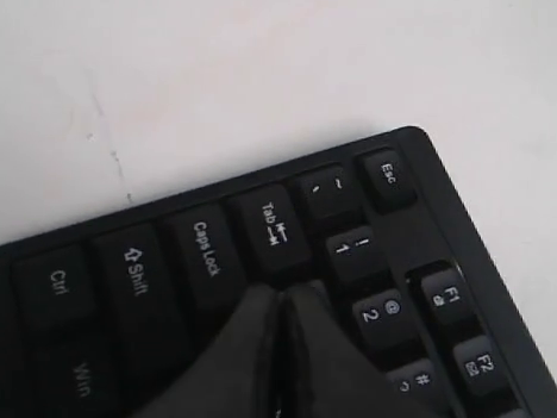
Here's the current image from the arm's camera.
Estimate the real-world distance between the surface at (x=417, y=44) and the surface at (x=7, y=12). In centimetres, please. 14.4 centimeters
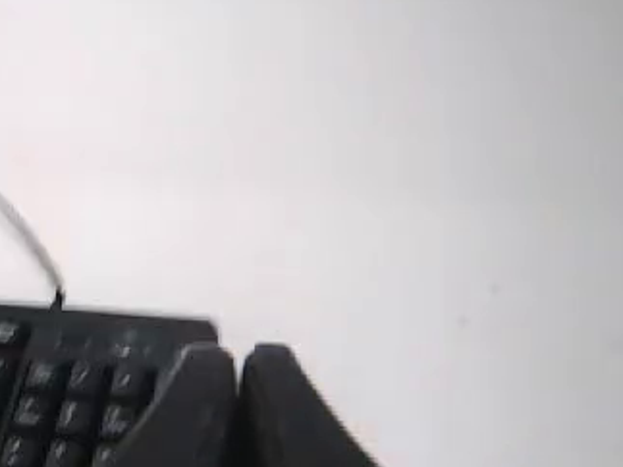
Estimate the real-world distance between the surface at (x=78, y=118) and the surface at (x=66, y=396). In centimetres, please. 21.1 centimeters
